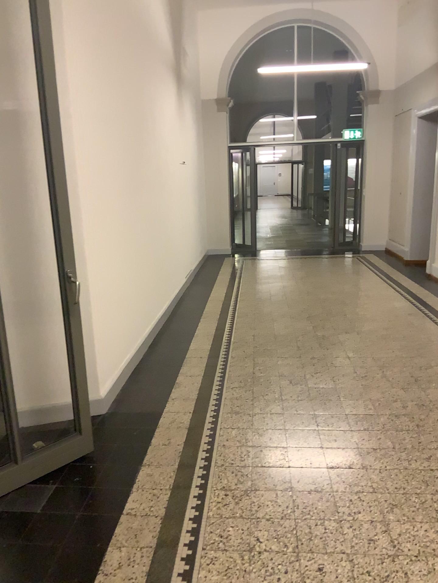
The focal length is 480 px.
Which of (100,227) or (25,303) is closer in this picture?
(25,303)

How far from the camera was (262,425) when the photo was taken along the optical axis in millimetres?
3016

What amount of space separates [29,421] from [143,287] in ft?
6.02

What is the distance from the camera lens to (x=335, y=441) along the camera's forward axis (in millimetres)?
2805

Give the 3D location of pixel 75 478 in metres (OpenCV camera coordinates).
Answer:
(-0.75, 1.01, 2.53)

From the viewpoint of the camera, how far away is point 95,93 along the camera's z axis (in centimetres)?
330

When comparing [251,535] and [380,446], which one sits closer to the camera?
[251,535]

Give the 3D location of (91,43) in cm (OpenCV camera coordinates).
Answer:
(-84, -161, 321)

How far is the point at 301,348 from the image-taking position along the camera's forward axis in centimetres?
432

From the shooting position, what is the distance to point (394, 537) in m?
2.06

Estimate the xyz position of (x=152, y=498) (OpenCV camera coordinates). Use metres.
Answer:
(-0.32, 1.04, 2.35)

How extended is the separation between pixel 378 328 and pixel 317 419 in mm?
2036

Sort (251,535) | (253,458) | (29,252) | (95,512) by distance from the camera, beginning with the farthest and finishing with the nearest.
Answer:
(29,252), (253,458), (95,512), (251,535)

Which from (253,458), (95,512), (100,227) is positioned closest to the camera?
(95,512)

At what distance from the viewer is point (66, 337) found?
8.55 feet

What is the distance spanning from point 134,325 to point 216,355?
0.77m

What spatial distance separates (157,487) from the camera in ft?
7.99

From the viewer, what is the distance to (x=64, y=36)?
2.73 metres

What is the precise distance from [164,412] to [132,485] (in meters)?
0.79

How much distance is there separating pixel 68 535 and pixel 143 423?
3.28ft

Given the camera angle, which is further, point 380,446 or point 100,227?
point 100,227

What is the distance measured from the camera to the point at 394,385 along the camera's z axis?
11.6ft

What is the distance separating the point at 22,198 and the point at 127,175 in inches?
54.2
